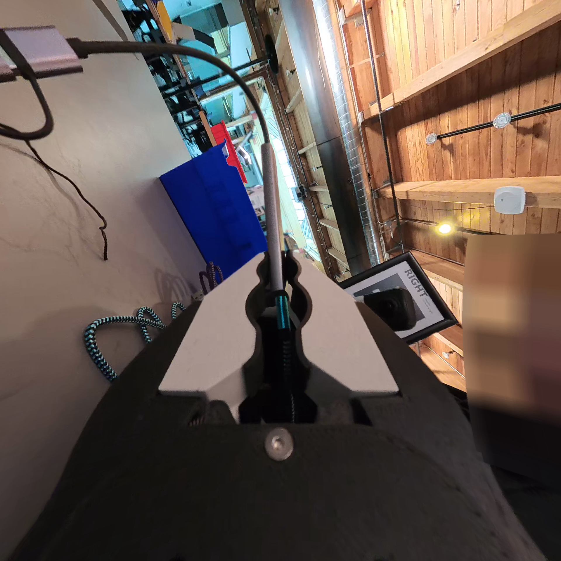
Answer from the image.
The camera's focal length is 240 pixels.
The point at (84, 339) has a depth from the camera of 0.11 metres.
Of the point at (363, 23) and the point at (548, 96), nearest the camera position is the point at (548, 96).
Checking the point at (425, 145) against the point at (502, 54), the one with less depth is the point at (502, 54).
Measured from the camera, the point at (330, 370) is 0.07 metres away.
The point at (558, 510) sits 0.26 metres from the camera.
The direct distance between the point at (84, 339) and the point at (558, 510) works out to 0.49 metres.
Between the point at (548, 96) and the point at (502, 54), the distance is 0.59 metres.
